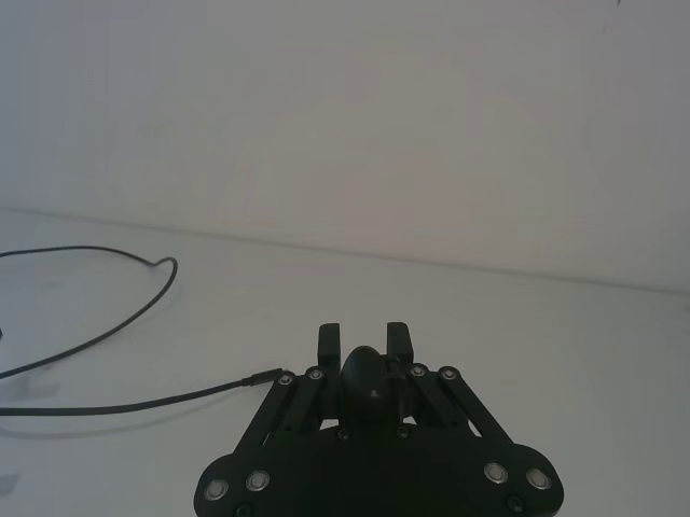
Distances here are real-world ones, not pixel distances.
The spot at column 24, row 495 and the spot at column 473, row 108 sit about fifty-three centimetres from each other.
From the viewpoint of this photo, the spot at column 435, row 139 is fifty-three centimetres away.
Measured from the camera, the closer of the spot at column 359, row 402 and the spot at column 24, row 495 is the spot at column 359, row 402.
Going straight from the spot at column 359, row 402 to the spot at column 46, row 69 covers seventy-four centimetres.
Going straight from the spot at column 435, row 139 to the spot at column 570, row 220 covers twenty centimetres.
